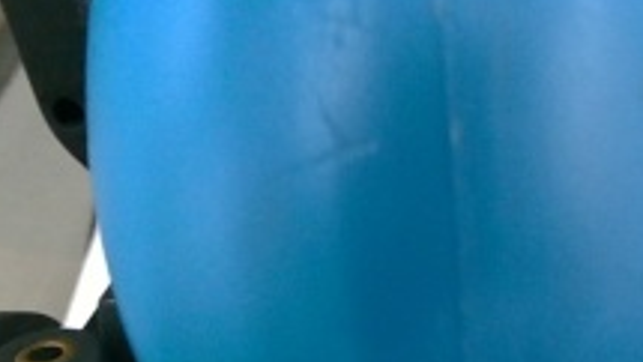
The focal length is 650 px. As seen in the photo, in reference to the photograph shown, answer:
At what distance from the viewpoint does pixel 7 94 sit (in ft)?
4.66

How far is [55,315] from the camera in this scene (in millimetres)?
1080

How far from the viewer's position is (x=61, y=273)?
3.710 ft

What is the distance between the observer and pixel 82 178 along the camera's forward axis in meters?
1.27

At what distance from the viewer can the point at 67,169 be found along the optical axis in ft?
4.21

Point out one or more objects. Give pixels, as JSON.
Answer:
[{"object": "blue wall", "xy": [429, 186]}]

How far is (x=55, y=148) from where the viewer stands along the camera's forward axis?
1318mm

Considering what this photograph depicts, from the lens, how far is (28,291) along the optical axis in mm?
1110
